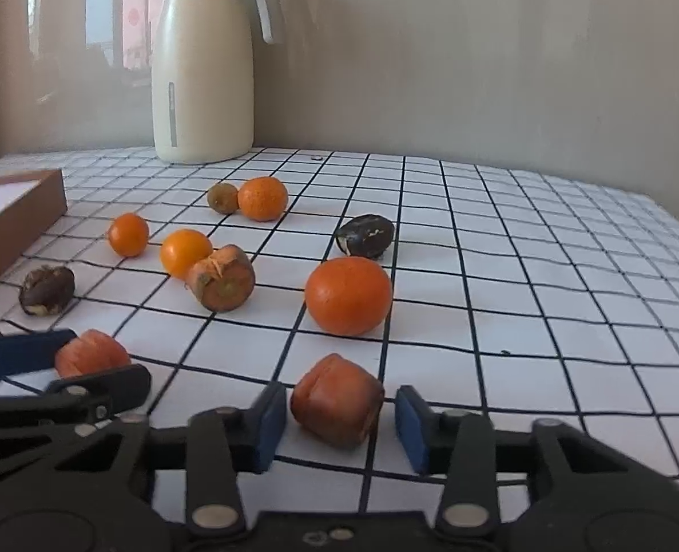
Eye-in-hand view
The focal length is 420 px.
Looking through the camera, the large orange @ column 348, row 295 is about 7.9 inches away.
In camera coordinates, the point at column 511, row 223 has a depth of 14.6 inches.
The point at column 485, row 340 is at a depth of 8.6 inches.
